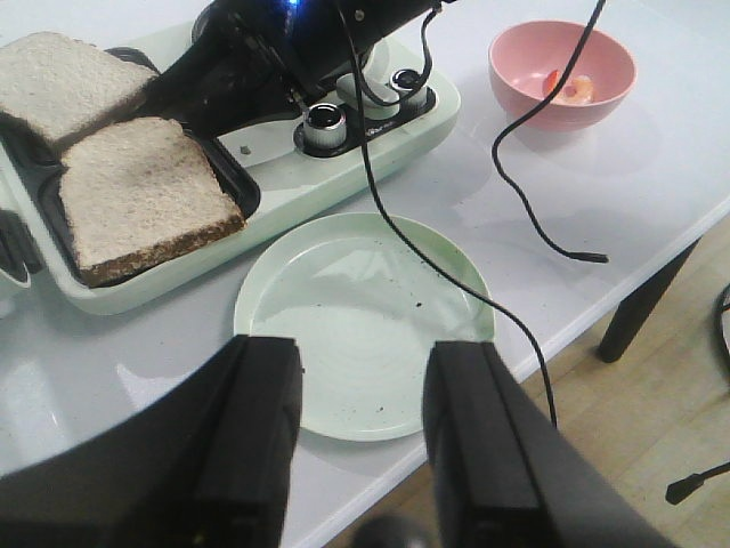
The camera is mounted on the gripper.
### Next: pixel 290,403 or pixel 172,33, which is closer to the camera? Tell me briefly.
Closer: pixel 290,403

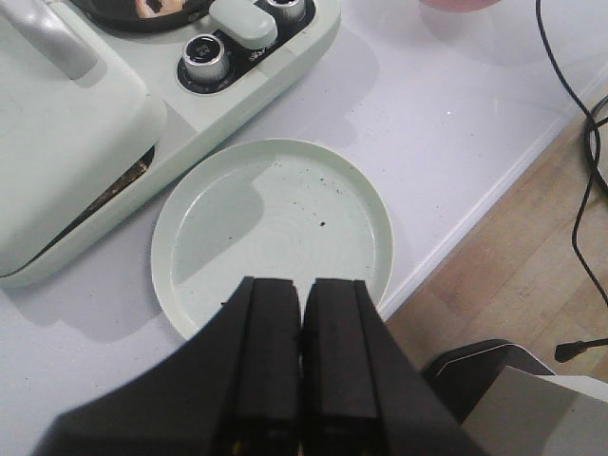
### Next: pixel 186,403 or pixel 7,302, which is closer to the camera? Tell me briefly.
Closer: pixel 186,403

